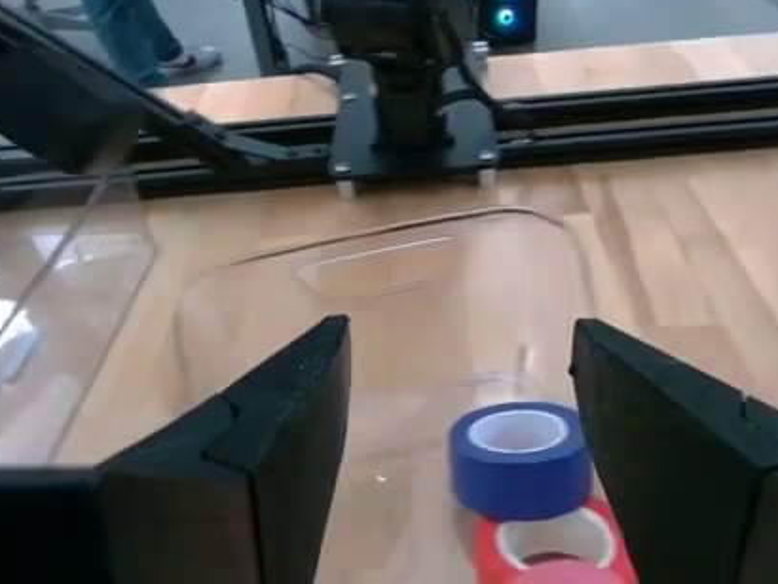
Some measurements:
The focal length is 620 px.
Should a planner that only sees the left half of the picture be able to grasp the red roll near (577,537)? no
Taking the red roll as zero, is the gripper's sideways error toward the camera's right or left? left
